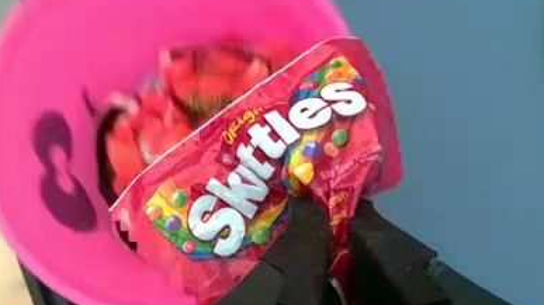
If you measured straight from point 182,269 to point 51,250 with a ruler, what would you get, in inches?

3.6

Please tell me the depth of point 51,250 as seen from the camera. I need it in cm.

17.5

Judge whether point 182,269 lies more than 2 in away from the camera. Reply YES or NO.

YES

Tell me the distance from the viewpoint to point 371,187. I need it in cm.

10.2

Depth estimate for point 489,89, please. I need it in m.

0.266

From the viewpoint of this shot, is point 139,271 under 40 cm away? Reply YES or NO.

YES

